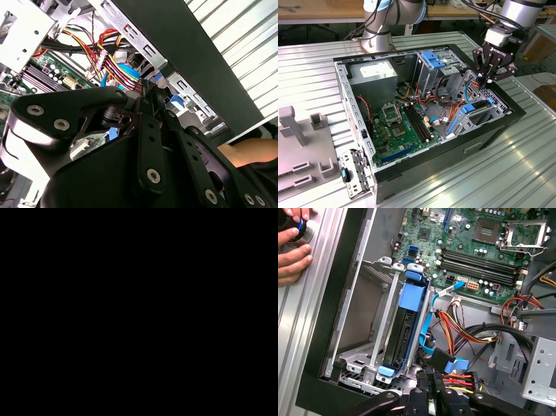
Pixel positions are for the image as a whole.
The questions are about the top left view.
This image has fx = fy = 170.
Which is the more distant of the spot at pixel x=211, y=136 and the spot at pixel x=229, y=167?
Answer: spot at pixel x=211, y=136
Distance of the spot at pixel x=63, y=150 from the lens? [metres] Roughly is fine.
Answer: 0.07
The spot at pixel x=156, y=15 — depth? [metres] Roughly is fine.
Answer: 0.13
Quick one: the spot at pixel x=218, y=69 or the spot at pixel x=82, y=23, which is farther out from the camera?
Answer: spot at pixel x=82, y=23
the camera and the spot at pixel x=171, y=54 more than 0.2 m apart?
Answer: nope
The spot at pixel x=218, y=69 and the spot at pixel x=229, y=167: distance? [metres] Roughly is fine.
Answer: 0.09
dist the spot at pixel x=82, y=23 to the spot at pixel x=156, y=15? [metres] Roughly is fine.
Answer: 0.19
